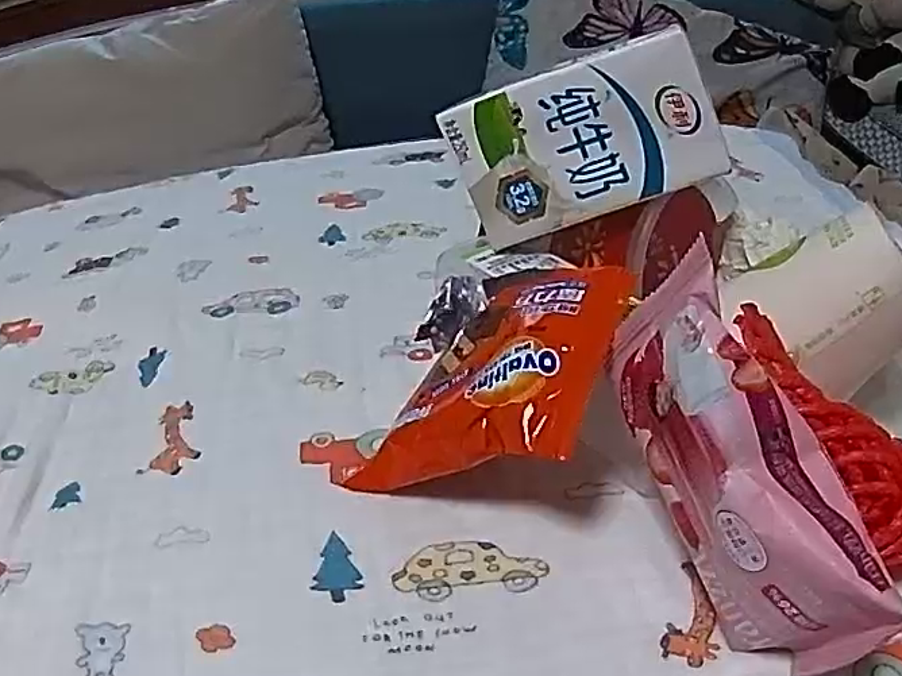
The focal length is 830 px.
Depth to the white milk carton, please. In metres, please. Tell me briefly.

Maybe 0.311 meters.

How long is the pink wrapper in reality in metres? Answer in a sentence.

I make the pink wrapper about 0.124 meters.

Which of these two is further from the camera: the pink wrapper, the orange snack bag seen at (520, 373)? Tell me briefly.

Farther: the orange snack bag

